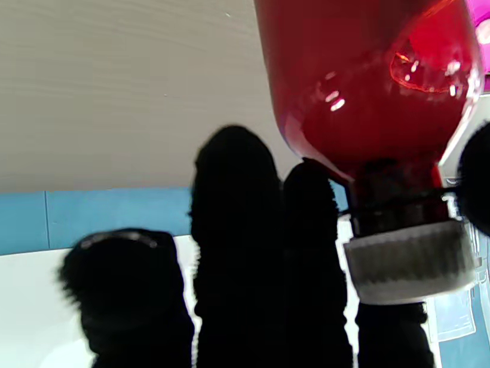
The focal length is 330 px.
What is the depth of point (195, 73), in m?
0.215
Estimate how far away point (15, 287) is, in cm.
40.4
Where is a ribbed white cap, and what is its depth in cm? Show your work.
Pixel: (410, 263)
Endpoints: (404, 229), (418, 301)
Size in the image = √((418 − 404)² + (301 − 229)²) = 73 px
Real size ≈ 1.8 cm
Depth = focal length × real size ÷ size in the image = 330 × 1.8 ÷ 73 = 8.1 cm
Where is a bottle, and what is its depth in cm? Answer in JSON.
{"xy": [372, 61], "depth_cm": 7.7}
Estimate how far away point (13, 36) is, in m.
0.157
